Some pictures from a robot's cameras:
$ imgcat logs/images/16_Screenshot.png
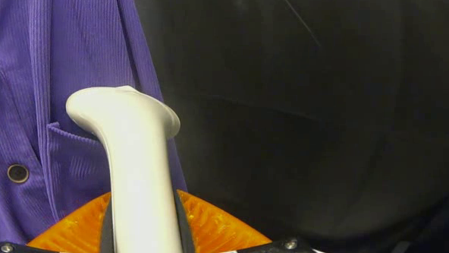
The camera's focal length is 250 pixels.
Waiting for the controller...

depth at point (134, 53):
24 cm.
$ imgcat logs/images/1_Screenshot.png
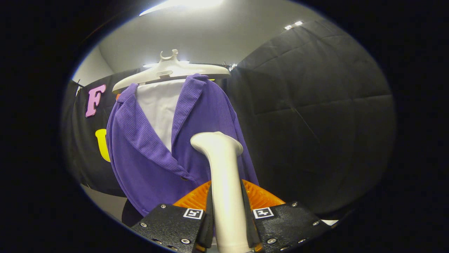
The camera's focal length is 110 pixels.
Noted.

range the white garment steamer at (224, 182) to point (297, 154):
57 cm.
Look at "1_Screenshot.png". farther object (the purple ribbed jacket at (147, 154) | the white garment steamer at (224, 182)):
The purple ribbed jacket.
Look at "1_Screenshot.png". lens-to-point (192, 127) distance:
23 cm.
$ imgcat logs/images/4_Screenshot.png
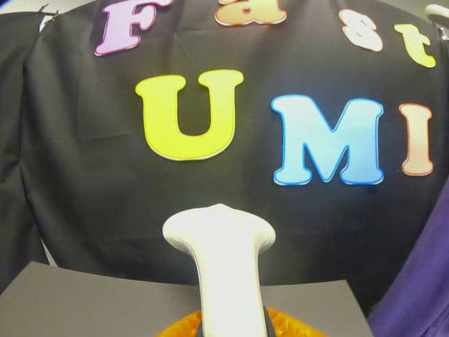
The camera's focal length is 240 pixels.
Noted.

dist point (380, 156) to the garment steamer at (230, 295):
76 cm.
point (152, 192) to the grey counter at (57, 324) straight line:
55 cm.
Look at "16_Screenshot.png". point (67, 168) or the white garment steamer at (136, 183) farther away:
Point (67, 168).
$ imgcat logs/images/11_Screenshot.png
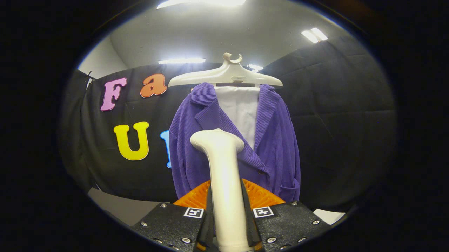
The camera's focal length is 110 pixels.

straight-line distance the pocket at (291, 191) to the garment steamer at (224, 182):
31 cm.
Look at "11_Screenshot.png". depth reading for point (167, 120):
76 cm.
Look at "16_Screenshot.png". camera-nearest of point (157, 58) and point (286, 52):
Point (286, 52).
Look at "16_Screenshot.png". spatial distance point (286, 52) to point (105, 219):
54 cm.
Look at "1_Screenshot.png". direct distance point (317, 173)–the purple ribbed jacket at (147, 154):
68 cm.
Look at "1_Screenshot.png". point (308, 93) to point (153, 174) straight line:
68 cm.
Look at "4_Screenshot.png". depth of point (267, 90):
69 cm.
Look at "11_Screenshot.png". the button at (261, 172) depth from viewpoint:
27 cm.
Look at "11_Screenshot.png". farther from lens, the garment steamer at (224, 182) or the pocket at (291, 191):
The pocket.
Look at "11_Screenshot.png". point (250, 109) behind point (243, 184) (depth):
18 cm.
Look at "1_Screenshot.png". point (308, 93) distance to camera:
43 cm.
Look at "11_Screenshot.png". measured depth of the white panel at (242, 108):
29 cm.
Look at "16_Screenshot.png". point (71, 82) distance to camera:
19 cm.
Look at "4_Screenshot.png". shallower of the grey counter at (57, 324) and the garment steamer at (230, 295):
The garment steamer.
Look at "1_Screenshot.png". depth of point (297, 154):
53 cm.
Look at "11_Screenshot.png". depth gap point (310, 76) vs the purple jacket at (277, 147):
25 cm.
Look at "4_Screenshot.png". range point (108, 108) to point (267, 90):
48 cm.
